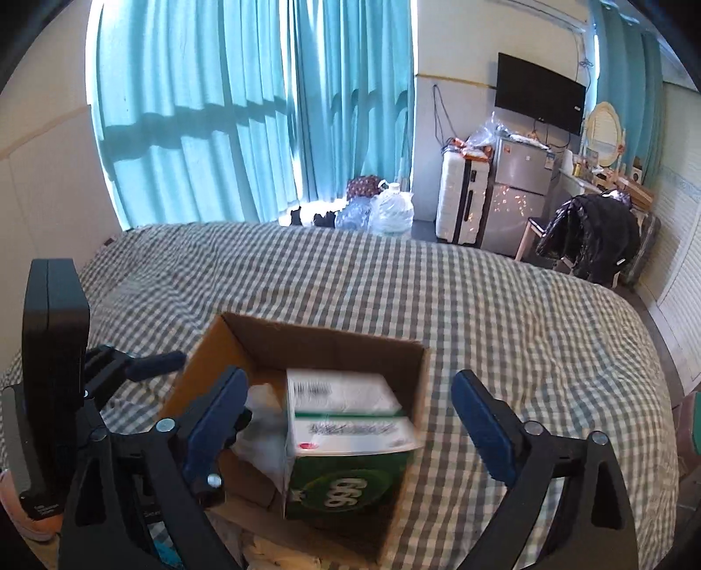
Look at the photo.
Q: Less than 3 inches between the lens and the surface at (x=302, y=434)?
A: nope
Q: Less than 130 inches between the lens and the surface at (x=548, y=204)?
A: yep
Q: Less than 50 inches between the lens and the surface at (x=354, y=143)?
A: nope
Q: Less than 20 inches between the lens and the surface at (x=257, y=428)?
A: yep
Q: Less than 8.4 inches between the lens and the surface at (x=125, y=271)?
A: nope
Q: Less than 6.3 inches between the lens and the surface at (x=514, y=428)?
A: yep
